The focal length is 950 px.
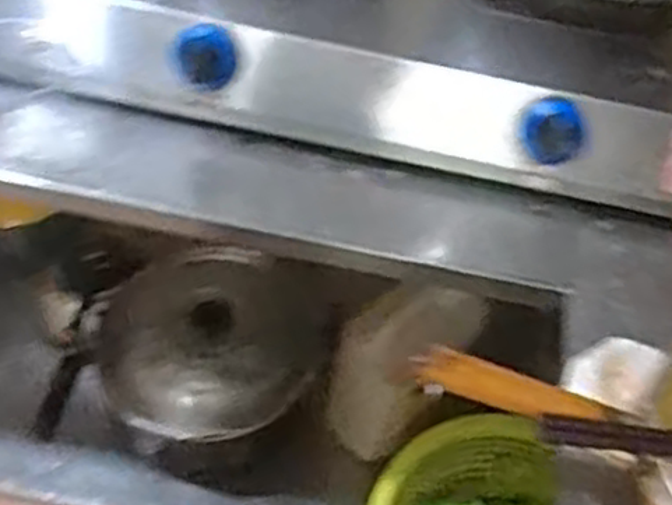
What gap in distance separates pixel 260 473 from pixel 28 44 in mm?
703

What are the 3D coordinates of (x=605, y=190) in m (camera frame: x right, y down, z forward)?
(0.237, -0.054, 0.826)

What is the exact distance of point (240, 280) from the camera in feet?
4.344

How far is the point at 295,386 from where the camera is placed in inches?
49.50

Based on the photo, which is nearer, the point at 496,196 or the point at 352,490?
the point at 496,196

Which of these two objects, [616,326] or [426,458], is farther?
[426,458]

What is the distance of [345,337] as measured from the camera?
1.244m

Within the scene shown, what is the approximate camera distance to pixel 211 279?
133.5cm

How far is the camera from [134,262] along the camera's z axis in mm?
1446

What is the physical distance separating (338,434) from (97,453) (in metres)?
0.345

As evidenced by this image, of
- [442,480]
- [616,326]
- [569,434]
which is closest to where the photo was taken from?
[569,434]

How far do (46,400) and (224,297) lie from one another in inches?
12.65

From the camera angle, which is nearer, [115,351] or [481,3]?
[481,3]

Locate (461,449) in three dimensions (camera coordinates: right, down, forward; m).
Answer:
(0.166, 0.257, 1.277)

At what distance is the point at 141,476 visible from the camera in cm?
134.0

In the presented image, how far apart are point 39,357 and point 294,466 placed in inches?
16.70

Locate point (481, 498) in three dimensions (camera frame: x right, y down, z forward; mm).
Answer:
(189, 317, 1264)

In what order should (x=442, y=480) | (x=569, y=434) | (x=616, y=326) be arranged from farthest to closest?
(x=442, y=480) → (x=616, y=326) → (x=569, y=434)

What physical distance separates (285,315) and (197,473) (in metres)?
0.244

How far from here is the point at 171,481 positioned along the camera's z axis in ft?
4.388

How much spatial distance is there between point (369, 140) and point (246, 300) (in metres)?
0.508

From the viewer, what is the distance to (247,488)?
4.368 ft

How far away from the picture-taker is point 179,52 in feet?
2.710
